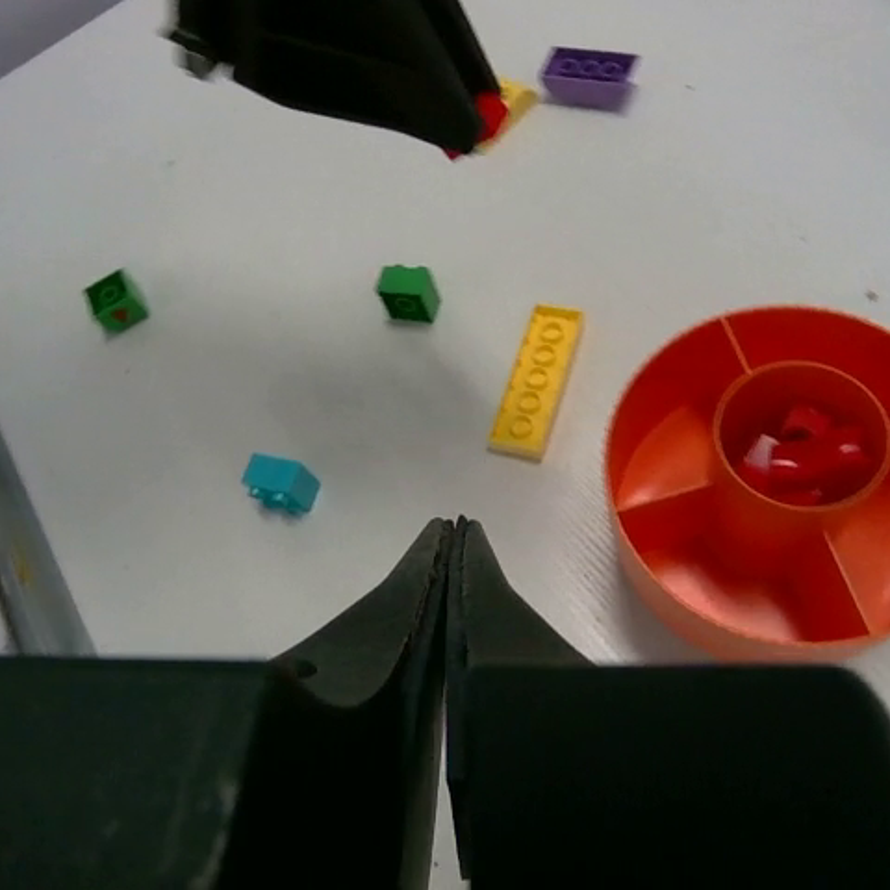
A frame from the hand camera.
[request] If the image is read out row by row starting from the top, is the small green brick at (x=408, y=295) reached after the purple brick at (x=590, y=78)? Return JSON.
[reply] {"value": "yes"}
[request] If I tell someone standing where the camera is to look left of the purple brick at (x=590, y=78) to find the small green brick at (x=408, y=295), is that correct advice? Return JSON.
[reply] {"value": "yes"}
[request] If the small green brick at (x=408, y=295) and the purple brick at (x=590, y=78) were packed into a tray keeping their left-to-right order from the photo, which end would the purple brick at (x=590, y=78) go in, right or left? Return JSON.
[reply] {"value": "right"}
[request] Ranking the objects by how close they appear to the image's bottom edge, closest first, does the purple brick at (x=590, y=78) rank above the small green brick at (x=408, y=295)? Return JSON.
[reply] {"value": "no"}
